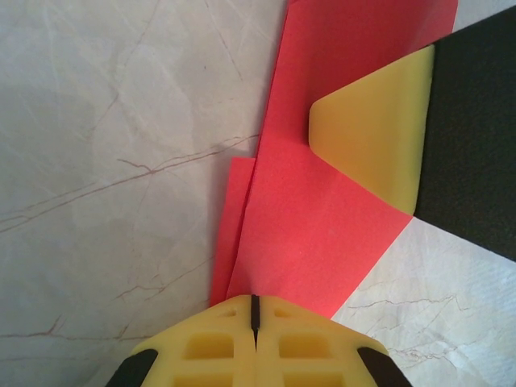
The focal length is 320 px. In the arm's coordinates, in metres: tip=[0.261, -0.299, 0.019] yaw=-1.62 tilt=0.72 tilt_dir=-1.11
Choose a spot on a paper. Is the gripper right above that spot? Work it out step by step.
Paper: at (314, 210)
Going straight down, the gripper lands at: (247, 308)
Gap right in the picture ~ 0.026 m
Gap up in the picture ~ 0.027 m
Picture right, in the arm's axes = (cos(yaw), sin(yaw)) = (cos(-1.62), sin(-1.62)) = (-0.049, -0.999)
Picture up, in the arm's axes = (-sin(yaw), cos(yaw)) = (0.999, -0.049)
Move = gap right * picture right + gap up * picture up = 0.026 * (-0.049, -0.999) + 0.027 * (0.999, -0.049) = (0.026, -0.027) m
Target = tip + move = (0.261, -0.299) + (0.026, -0.027) = (0.287, -0.326) m
Length of the move = sqrt(0.026**2 + (-0.027)**2) = 0.037 m
Lined up (within 0.02 m)? 0.037 >= 0.02, so no
